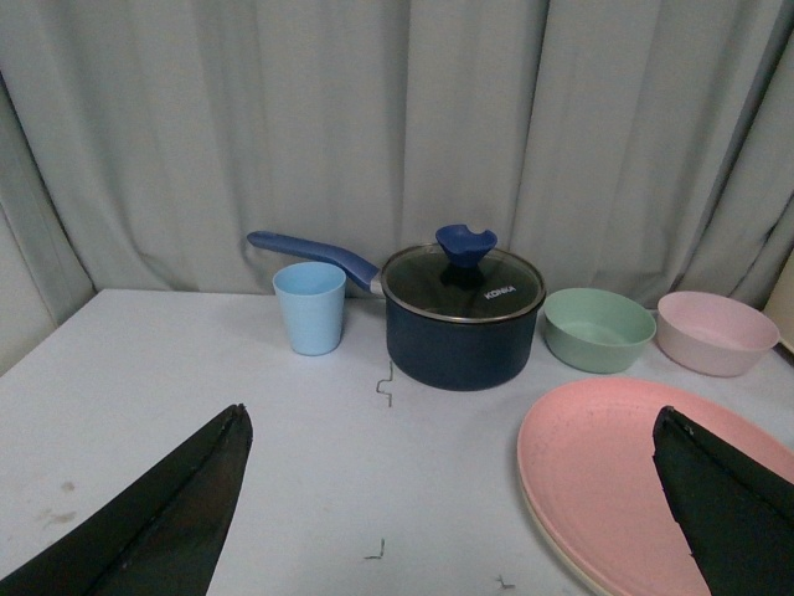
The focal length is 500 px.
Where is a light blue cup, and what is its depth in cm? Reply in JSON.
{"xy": [299, 284], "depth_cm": 55.5}
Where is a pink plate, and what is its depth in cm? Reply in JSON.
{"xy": [597, 502], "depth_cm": 38.0}
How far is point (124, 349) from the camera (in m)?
0.55
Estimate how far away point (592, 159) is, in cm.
51.7
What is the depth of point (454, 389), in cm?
50.1
